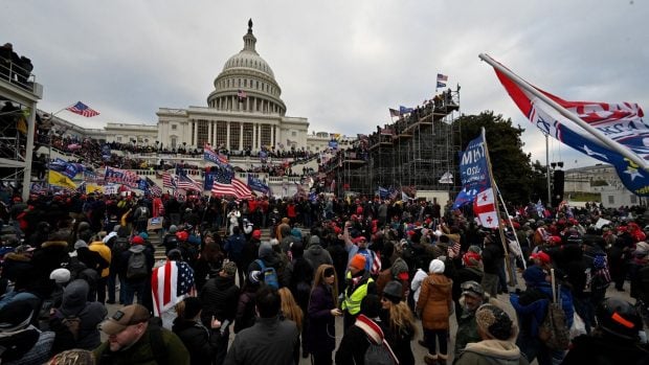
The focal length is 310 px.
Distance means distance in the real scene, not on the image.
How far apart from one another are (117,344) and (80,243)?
4.21m

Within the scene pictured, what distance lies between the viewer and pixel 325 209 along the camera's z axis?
15578mm

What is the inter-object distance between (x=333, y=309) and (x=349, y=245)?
116 inches

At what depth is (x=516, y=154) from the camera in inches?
1062

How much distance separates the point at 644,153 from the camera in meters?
3.23

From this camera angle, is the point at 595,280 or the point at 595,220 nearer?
the point at 595,280

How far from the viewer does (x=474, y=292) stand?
3141mm

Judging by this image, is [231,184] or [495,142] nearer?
[231,184]

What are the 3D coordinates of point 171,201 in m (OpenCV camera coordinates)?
(-5.99, 0.74, 12.27)

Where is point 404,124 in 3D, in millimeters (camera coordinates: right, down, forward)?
(6438, -4629, 25250)

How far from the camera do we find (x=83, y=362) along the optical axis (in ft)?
5.10

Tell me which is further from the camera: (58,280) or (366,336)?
(58,280)

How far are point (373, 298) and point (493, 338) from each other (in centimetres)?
87

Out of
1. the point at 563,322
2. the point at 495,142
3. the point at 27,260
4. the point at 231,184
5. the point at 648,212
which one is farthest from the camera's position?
the point at 495,142

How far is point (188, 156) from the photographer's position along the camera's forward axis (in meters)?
44.3

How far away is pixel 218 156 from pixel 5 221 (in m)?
10.2

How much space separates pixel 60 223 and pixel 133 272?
328cm

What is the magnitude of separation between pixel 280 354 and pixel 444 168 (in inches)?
952

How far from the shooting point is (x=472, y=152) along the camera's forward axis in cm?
668

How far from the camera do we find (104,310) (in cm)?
318

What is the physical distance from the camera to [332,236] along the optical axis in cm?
679

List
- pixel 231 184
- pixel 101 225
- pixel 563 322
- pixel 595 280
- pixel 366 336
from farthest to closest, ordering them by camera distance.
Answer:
pixel 231 184 > pixel 101 225 > pixel 595 280 > pixel 563 322 > pixel 366 336

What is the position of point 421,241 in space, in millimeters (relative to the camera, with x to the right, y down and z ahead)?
(2069, 1253, 6711)
